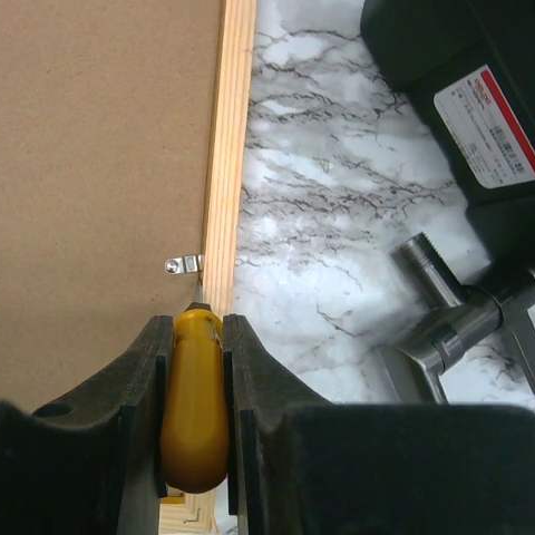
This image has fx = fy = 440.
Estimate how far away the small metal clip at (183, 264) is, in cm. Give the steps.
True size ≈ 1.9 cm
Endpoints: (165, 266), (201, 263)
Size in the image = sqrt((201 - 165)^2 + (266 - 263)^2) = 36 px
Distance = focal length * true size / size in the image = 440 * 1.9 / 36 = 23.2 cm
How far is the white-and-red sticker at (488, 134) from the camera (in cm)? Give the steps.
True size ≈ 5.5 cm
Endpoints: (458, 80), (516, 183)
Size in the image = sqrt((516 - 458)^2 + (183 - 80)^2) = 118 px
Distance = focal length * true size / size in the image = 440 * 5.5 / 118 = 20.5 cm
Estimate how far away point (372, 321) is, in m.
0.239
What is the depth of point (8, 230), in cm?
21.2
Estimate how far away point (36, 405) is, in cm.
21.5
